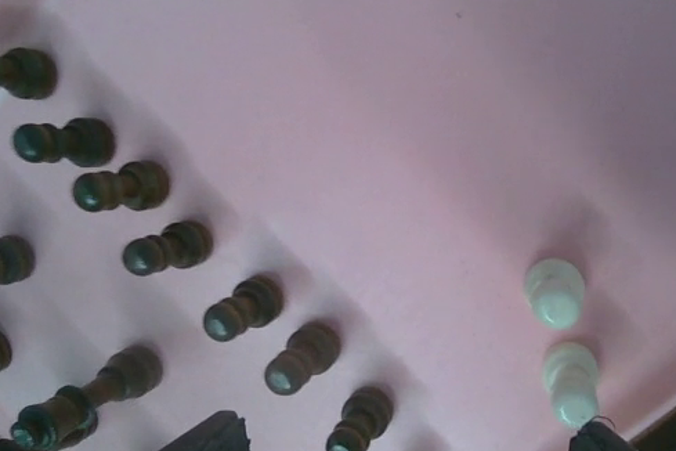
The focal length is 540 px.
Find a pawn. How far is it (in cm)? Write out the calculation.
Position in the image: (140, 186)
Edge pixels: (73, 187), (169, 184)
Size in pixels = sqrt((169 - 73)^2 + (187 - 184)^2) = 96 px
Real size: about 2.8 cm
Depth = focal length * real size / size in pixels = 540 * 2.8 / 96 = 15.8 cm
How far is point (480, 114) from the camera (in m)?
0.147
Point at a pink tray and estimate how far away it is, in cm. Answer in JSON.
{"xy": [398, 114], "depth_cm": 15.2}
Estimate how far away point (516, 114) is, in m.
0.145
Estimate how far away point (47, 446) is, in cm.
15.0
